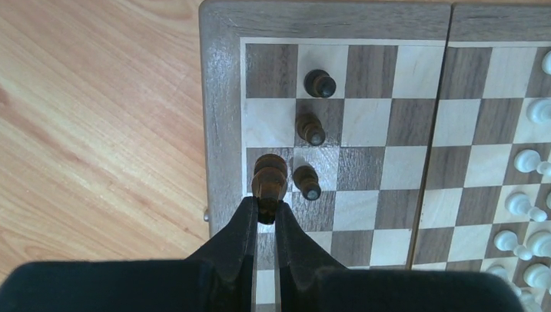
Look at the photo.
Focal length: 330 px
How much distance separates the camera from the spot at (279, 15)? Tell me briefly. I'd estimate 19 cm.
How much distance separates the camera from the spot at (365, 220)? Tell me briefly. I'd estimate 23 cm.
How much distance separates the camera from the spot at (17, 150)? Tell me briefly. I'd estimate 22 cm.
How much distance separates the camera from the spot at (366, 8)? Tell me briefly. I'd estimate 19 cm.
